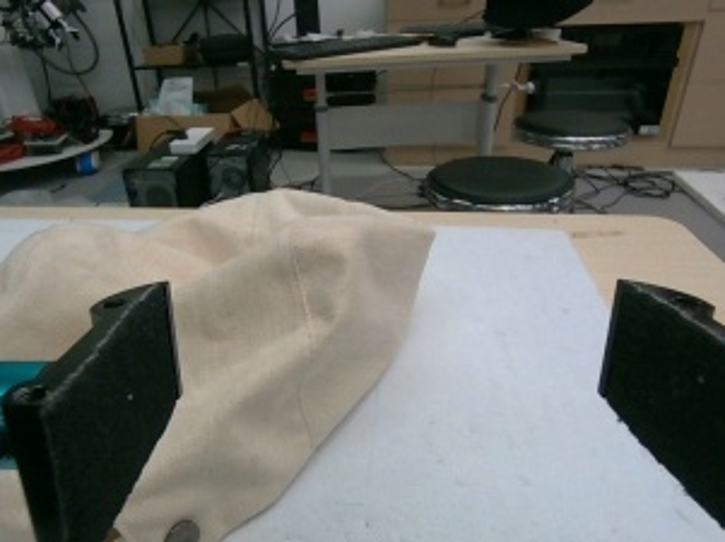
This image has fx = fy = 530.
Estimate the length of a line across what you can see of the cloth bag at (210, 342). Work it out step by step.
Real size ≈ 14.1 cm
Endpoints: (65, 225), (325, 435)
Size in pixels = √((325 - 65)² + (435 - 225)²) = 334 px
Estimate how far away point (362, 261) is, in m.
0.209
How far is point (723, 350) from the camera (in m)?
0.071
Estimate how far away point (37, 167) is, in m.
2.833
